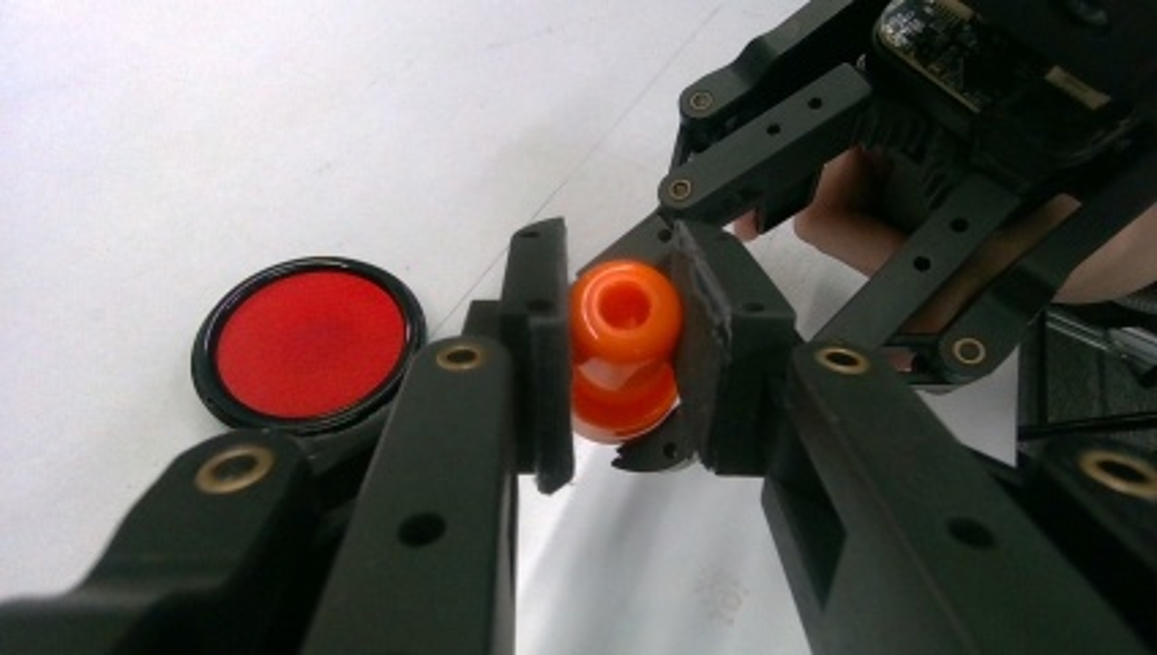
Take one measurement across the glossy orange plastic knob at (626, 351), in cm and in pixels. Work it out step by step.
Real size ≈ 3.0 cm
Edges: (626, 260), (626, 438)
Apparent size = 438 - 260 = 178 px
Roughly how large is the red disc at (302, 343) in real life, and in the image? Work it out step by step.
Real size ≈ 5.5 cm
Edges: (219, 343), (405, 343)
Apparent size = 405 - 219 = 186 px
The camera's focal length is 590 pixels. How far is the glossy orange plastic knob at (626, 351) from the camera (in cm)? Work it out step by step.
Depth = focal length × real size / apparent size = 590 × 3.0 / 178 = 9.9 cm
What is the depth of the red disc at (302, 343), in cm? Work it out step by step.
Depth = focal length × real size / apparent size = 590 × 5.5 / 186 = 17.4 cm
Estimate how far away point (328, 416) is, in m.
0.170
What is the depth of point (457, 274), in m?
0.223
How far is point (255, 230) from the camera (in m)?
0.222
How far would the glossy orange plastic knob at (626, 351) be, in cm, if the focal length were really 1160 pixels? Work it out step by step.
Depth = focal length × real size / apparent size = 1160 × 3.0 / 178 = 19.6 cm
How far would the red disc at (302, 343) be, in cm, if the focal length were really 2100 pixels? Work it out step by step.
Depth = focal length × real size / apparent size = 2100 × 5.5 / 186 = 62.1 cm
